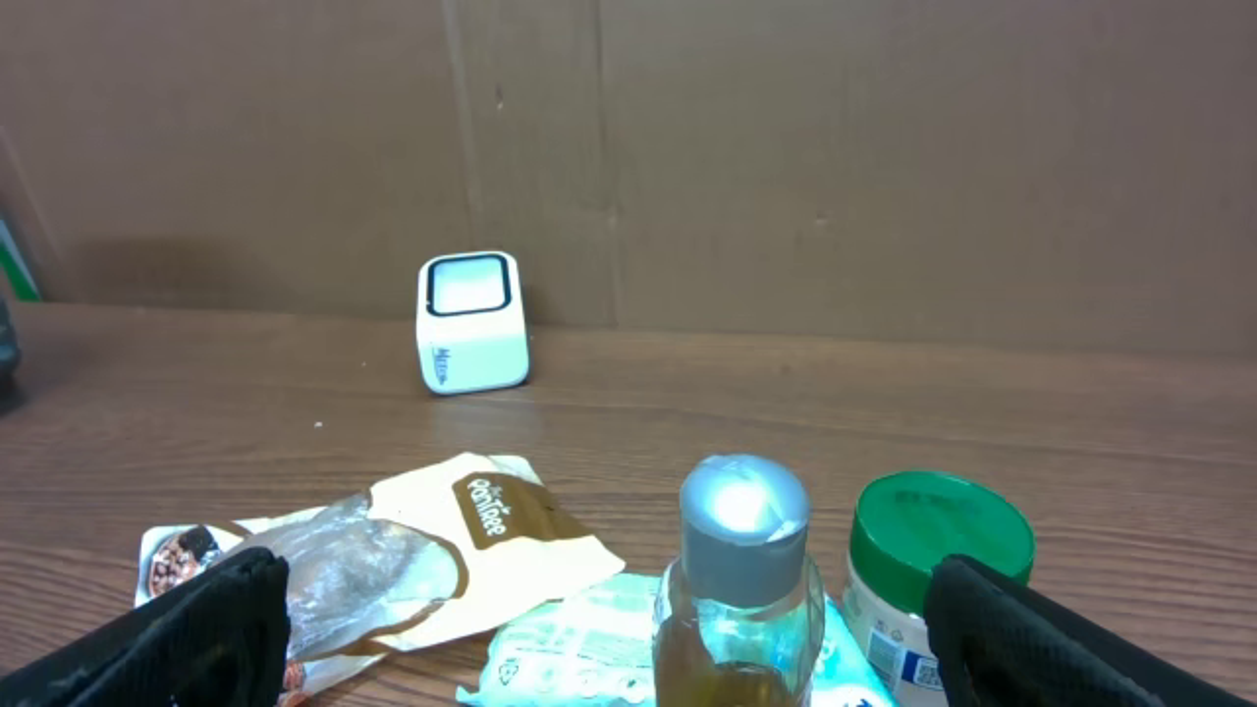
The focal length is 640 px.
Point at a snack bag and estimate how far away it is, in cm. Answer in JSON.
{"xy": [442, 550], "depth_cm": 33.4}
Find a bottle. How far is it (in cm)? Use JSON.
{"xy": [739, 605], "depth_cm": 14.8}
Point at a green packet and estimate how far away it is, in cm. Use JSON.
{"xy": [570, 654], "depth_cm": 27.5}
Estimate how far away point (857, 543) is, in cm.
25.9
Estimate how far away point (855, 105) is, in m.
0.516
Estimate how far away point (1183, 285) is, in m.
0.511
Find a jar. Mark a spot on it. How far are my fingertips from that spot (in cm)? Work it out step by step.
Where the fingertips would meet: pixel (621, 584), depth ~ 9.5 cm
Jar: pixel (931, 517), depth ~ 25.9 cm
Ahead = object depth - fingertip depth = 25.9 - 9.5 = 16.4 cm
Right of the fingertips ~ 12.6 cm
Down from the fingertips ~ 3.3 cm
Distance = sqrt(ahead**2 + right**2 + down**2) = sqrt(16.4**2 + 12.6**2 + 3.3**2) = 20.9 cm
